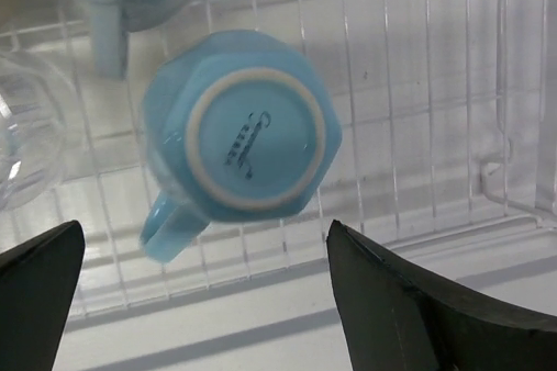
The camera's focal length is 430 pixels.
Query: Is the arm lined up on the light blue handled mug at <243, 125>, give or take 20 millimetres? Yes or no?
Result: no
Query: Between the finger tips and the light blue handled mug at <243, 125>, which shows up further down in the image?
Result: In the image, the finger tips appear further down.
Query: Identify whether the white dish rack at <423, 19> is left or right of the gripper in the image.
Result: The lateral correction needed for the white dish rack is to the right.
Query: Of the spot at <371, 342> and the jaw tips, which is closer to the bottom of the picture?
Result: The spot at <371, 342> is nearer the bottom of the picture than the jaw tips.
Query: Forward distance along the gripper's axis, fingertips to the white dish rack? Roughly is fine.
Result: Along where the gripper points, the separation between its tips and the white dish rack is 200 millimetres.
